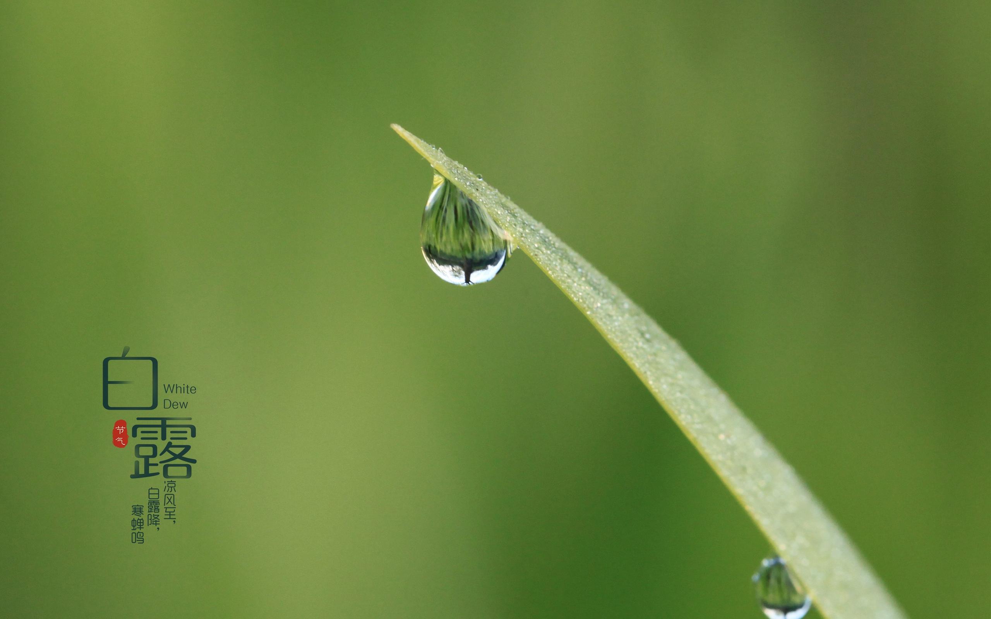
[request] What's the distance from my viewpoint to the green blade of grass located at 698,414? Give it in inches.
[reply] 1.2 inches
